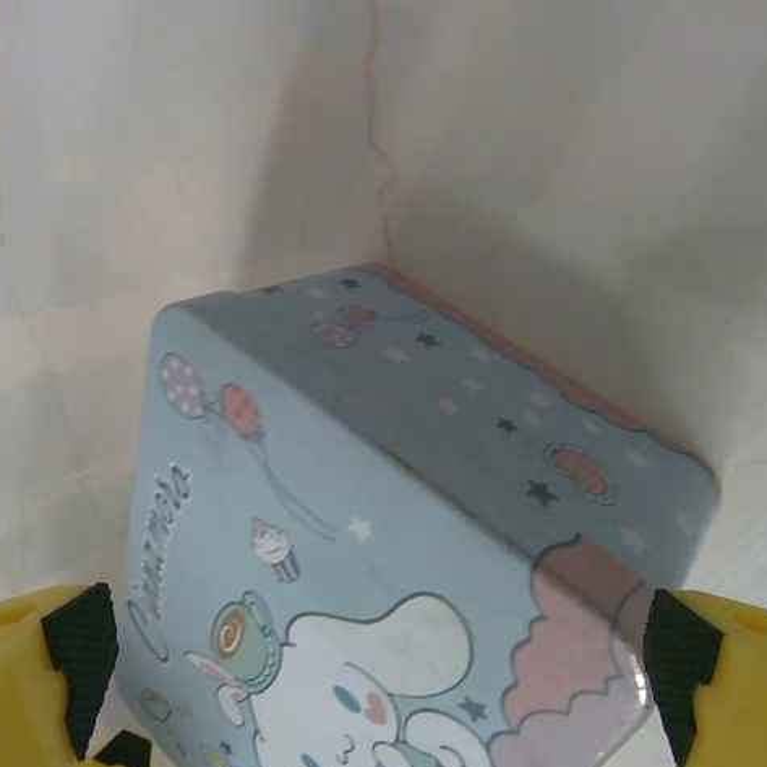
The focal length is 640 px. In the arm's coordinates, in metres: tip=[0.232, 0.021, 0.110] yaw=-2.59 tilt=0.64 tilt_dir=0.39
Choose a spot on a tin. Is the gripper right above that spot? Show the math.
Tin: pixel (391, 485)
Spot straight below the gripper: (479, 525)
Gap right in the image ≈ -0.018 m
Gap up in the image ≈ 0.004 m
Image right, in the arm's axes = (cos(yaw), sin(yaw)) = (cos(-2.59), sin(-2.59)) = (-0.852, -0.524)
Image up, in the arm's axes = (-sin(yaw), cos(yaw)) = (0.524, -0.852)
Move = gap right × image right + gap up × image up = -0.018 × (-0.852, -0.524) + 0.004 × (0.524, -0.852) = (0.017, 0.006) m
Target = tip + move = (0.232, 0.021) + (0.017, 0.006) = (0.249, 0.027) m
Distance to move = √(0.017² + 0.006²) = 0.018 m
Lined up (within 0.02 m)? 0.018 < 0.02, so yes
